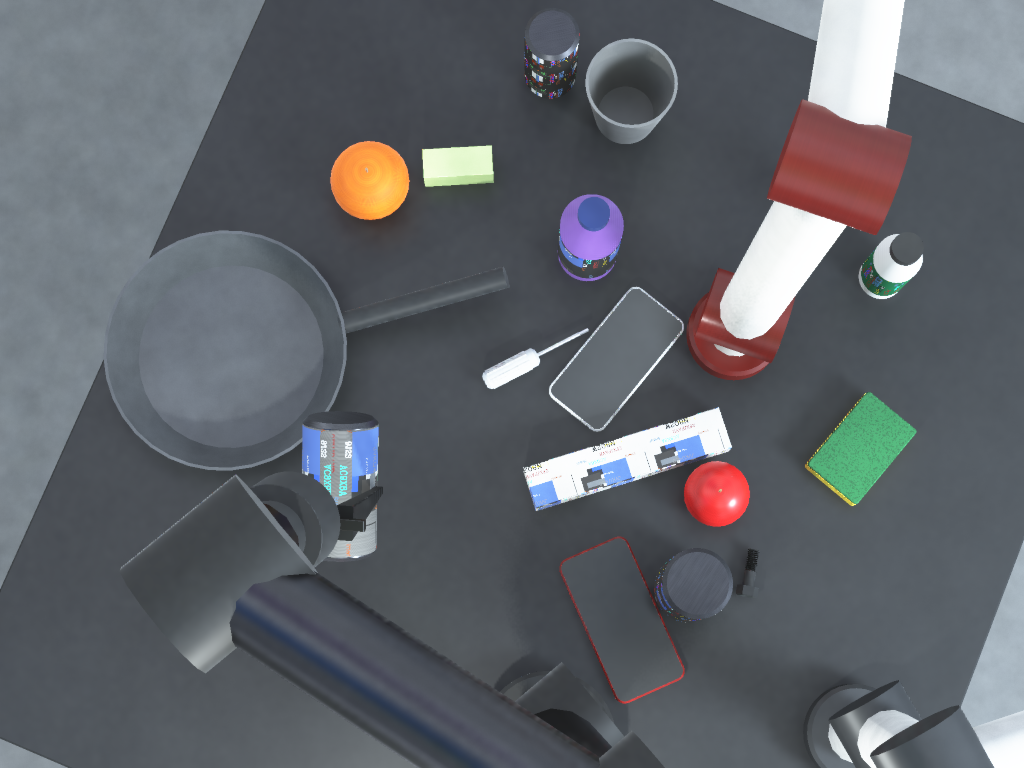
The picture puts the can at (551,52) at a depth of 6.2 feet.
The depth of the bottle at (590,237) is 6.1 feet.
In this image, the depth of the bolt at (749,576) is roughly 6.4 feet.
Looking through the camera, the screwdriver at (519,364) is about 6.5 feet away.
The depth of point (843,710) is 5.8 feet.
